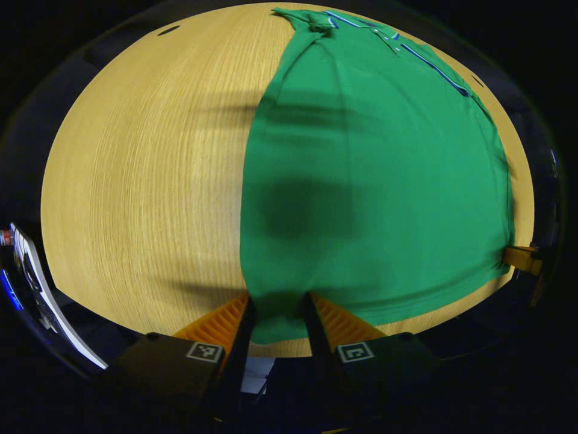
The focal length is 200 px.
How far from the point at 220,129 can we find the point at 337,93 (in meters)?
0.098

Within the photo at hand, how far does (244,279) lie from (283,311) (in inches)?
1.62

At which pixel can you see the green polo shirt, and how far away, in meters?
[370, 181], 0.128 meters

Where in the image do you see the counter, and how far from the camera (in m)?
(141,181), 0.120 m

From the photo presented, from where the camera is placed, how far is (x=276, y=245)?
0.127 meters

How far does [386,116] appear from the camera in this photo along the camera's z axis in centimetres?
12.5

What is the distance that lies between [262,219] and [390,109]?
15.1 cm

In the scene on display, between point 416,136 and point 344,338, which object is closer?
point 344,338

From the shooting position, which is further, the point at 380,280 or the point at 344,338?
the point at 380,280

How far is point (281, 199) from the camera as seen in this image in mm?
126

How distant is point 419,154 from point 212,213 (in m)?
0.174

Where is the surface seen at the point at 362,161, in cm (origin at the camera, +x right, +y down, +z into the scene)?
(5.3, -4.6, 12.7)

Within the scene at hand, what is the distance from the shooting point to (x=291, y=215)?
0.415 ft

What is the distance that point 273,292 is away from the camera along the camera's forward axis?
0.128 meters

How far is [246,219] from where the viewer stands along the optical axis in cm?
12.6

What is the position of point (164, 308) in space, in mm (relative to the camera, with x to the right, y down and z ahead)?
(-110, 92, 125)

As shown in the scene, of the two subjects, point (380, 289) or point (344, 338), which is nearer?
point (344, 338)

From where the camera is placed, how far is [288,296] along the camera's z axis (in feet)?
0.423

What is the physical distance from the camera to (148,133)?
11.9 cm
